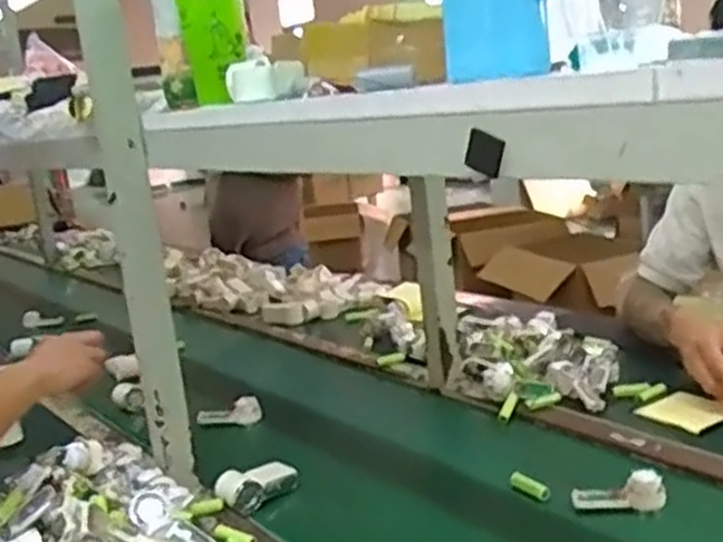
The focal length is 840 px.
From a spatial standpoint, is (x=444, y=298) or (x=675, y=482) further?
(x=444, y=298)

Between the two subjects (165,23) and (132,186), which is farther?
(132,186)

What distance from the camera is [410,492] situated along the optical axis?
3.688 ft

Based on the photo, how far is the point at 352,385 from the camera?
1.49 metres

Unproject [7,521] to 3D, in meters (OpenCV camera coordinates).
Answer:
(-0.391, 0.276, 0.928)

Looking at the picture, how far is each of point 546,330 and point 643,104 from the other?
929 mm

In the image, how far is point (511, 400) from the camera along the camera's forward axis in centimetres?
116.9

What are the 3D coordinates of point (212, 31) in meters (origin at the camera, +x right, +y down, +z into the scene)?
(-0.150, -0.241, 0.847)

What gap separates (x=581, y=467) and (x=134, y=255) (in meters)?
0.60

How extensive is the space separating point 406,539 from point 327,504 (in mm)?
114

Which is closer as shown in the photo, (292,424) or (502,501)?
(502,501)

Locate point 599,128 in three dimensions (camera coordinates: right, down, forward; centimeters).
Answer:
(12.7, -7.6, 44.8)

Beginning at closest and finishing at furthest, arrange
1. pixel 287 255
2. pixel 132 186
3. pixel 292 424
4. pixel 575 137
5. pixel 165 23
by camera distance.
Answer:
pixel 575 137
pixel 165 23
pixel 132 186
pixel 292 424
pixel 287 255

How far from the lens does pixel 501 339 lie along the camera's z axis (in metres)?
1.31

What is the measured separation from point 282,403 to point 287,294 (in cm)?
77.2

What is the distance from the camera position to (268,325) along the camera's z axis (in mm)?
1834

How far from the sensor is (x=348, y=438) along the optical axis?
1.15 m

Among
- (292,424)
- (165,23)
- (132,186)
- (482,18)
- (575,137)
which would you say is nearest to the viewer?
(575,137)

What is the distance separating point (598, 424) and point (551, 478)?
0.09m

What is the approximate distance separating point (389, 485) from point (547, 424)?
0.740ft

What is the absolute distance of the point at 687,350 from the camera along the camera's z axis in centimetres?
114.8

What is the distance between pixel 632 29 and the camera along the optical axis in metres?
0.52

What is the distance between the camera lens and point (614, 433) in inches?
41.43
